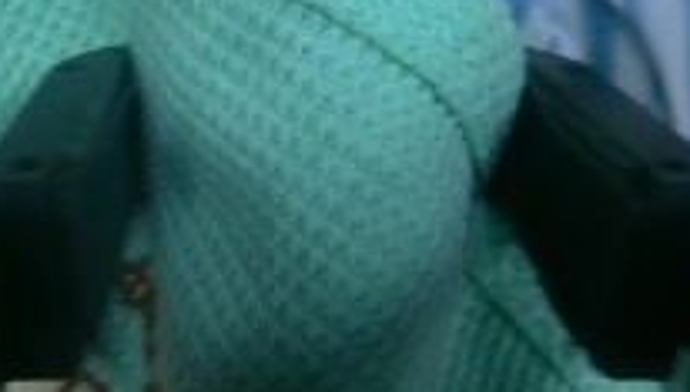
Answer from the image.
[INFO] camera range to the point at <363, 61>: 7.1 cm
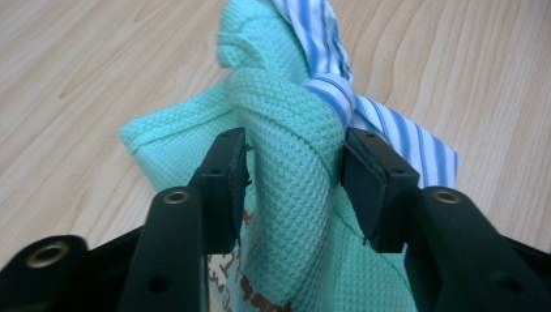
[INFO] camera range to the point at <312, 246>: 9.3 cm
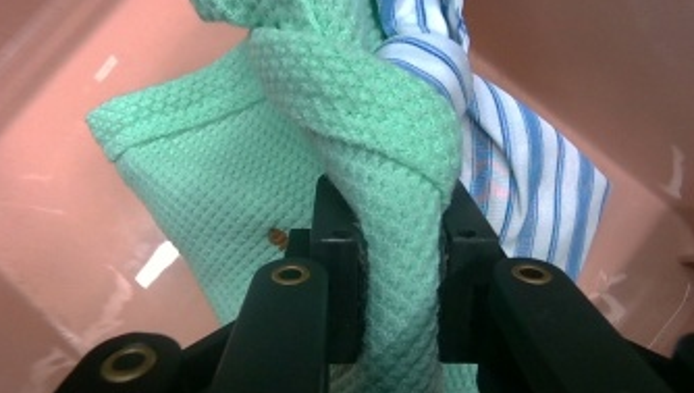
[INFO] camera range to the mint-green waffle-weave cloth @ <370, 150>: 8.6 cm
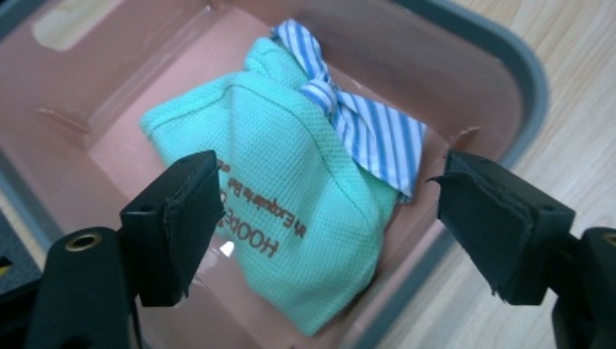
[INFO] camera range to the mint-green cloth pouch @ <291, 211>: 16.6 cm
